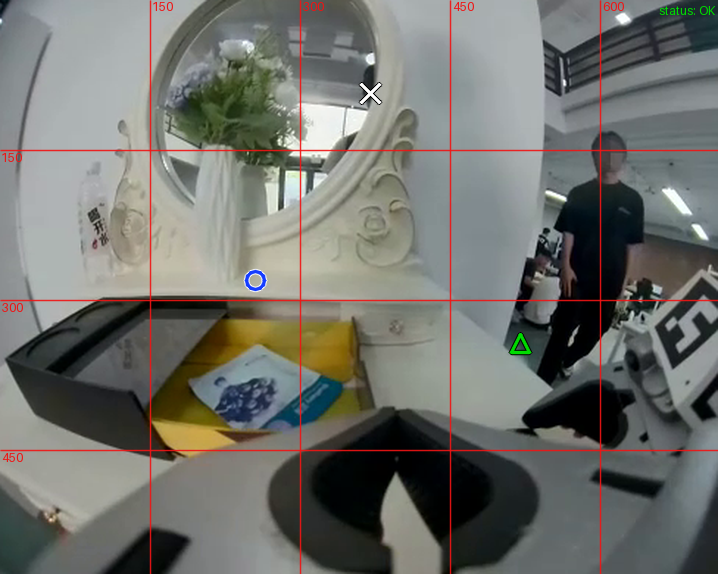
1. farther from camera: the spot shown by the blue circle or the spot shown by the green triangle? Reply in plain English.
Of the spot shown by the blue circle and the spot shown by the green triangle, the one farther from the camera is the spot shown by the green triangle.
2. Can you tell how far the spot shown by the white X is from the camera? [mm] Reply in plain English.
Along the camera's viewing axis, the spot shown by the white X is 364 mm out.
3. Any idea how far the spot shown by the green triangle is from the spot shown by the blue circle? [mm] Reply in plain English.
As the crow flies, the spot shown by the green triangle to the spot shown by the blue circle is 2519 mm.
